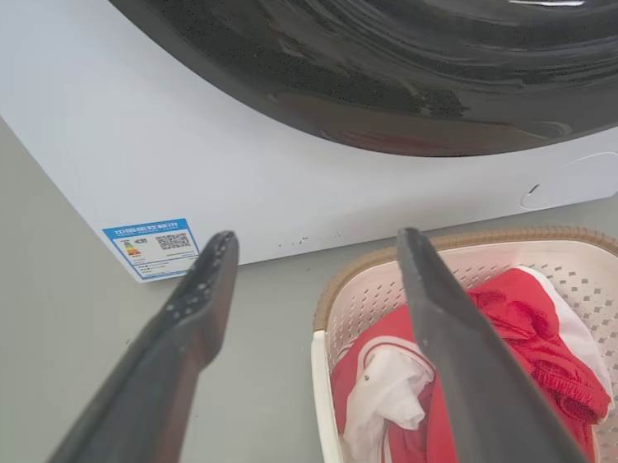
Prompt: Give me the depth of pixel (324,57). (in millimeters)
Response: It's roughly 216 mm from the lens.

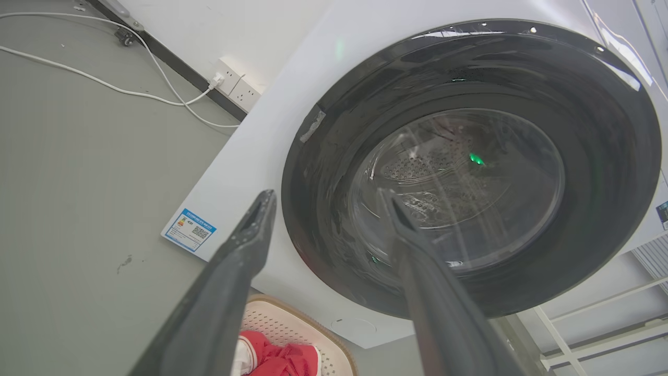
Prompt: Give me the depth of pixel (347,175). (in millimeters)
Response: It's roughly 380 mm from the lens.

